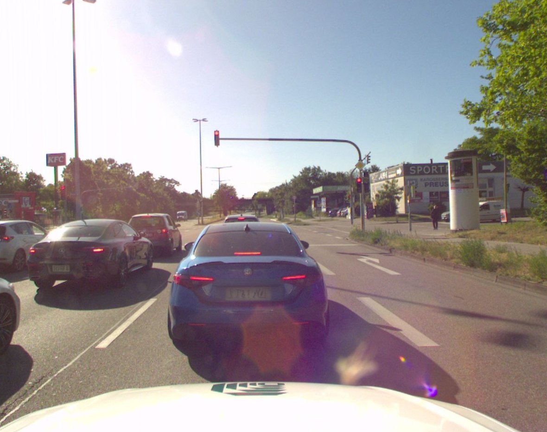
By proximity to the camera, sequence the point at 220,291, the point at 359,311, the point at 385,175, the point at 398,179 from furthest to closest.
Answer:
the point at 385,175
the point at 398,179
the point at 359,311
the point at 220,291

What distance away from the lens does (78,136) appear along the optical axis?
993 inches

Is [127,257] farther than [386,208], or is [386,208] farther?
[386,208]

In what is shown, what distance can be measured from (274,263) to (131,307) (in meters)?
3.67

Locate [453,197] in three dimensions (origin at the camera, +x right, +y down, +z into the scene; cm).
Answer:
(891, -92, 2334)

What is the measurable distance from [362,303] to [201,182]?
55.0m

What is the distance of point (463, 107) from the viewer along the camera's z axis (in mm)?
26172

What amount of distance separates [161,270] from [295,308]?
7973mm

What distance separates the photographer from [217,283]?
186 inches

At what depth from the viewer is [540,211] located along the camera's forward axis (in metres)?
17.7

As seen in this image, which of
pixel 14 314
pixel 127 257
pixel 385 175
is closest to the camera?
pixel 14 314

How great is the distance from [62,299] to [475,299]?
7.34 meters

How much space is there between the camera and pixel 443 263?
12935 mm

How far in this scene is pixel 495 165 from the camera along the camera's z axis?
5678 centimetres

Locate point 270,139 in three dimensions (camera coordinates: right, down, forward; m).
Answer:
(-0.31, -4.20, 24.82)

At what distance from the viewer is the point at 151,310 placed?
22.9ft

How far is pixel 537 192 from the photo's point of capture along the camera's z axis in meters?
16.6

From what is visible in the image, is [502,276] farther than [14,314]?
Yes

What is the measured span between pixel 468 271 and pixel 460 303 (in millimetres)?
4162

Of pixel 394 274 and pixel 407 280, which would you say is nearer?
pixel 407 280

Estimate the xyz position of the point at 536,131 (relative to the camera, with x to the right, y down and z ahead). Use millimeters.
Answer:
(9192, -2944, 16616)

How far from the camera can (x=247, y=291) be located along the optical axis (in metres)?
4.71

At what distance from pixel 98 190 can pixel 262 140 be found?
173 feet
